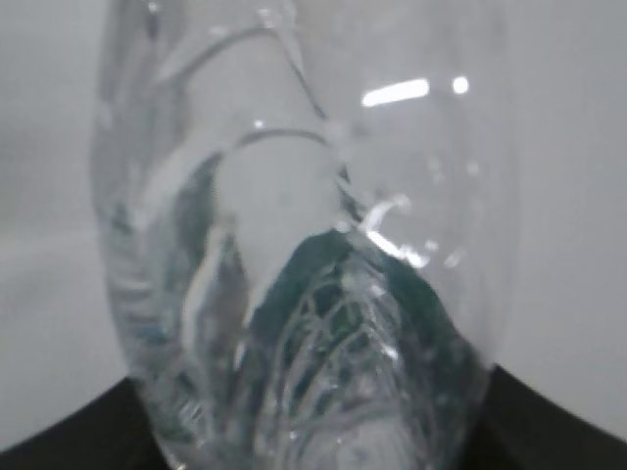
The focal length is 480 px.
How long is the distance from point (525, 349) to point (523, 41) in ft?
0.889

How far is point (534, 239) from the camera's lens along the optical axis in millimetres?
426

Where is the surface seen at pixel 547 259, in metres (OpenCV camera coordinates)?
(0.203, 0.037, 0.426)

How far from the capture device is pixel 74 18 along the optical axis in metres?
0.202

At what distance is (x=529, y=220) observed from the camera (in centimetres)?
42.6

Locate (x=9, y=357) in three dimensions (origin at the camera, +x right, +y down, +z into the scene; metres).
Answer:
(-0.102, 0.047, 0.161)

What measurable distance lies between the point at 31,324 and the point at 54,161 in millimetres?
61

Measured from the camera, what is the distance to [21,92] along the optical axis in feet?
0.580

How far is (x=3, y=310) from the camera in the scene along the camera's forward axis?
161mm

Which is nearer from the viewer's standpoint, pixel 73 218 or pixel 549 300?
pixel 73 218

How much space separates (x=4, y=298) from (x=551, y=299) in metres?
0.411

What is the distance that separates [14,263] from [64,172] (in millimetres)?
41

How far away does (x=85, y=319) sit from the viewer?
0.189m

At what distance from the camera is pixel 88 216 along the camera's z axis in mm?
196

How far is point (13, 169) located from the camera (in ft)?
0.560

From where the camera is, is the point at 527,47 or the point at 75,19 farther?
the point at 527,47

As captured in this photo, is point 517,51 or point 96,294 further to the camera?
point 517,51

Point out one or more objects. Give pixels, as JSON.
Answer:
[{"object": "ribbed clear bottle", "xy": [294, 294]}]
